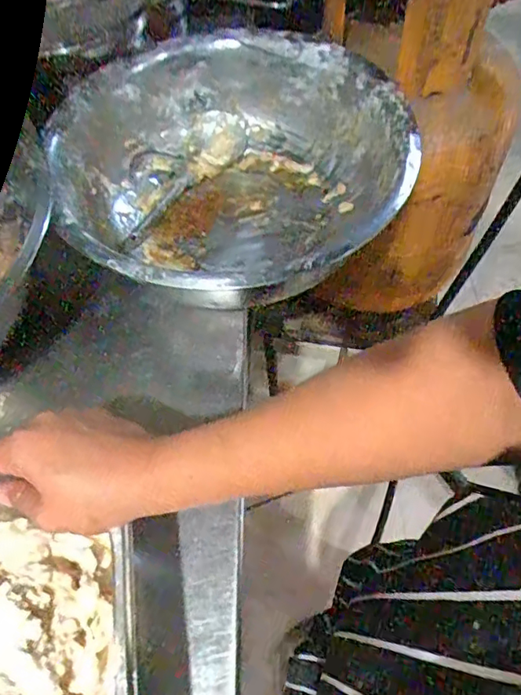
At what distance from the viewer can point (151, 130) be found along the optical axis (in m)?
0.610

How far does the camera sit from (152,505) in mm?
313

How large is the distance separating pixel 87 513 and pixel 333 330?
23.7 cm

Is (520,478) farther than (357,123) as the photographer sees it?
No

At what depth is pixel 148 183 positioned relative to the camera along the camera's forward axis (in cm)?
61.8

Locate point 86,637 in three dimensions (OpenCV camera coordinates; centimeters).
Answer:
(-10.8, 18.1, 33.3)

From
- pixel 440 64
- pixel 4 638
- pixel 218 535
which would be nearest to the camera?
pixel 4 638

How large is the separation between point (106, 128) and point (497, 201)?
538 millimetres

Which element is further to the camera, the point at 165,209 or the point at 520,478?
the point at 165,209

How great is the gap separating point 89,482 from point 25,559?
0.093 meters

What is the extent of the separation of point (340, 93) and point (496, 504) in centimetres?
46.3

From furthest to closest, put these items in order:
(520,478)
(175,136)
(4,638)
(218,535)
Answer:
1. (175,136)
2. (218,535)
3. (4,638)
4. (520,478)

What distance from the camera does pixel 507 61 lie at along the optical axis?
0.464 meters

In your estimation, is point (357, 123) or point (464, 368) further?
point (357, 123)

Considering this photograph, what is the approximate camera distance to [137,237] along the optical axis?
1.863 feet

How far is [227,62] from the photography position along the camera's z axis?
1.966 feet

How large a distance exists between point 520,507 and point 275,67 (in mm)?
528

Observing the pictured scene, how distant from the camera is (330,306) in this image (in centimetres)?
43.1

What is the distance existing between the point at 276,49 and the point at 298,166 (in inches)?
4.91

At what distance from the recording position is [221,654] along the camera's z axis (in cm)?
38.2

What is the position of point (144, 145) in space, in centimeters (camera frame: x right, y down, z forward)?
(-13.2, -23.1, 61.2)

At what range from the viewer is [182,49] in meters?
0.597

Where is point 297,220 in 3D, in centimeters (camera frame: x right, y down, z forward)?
(4.1, -13.9, 58.6)
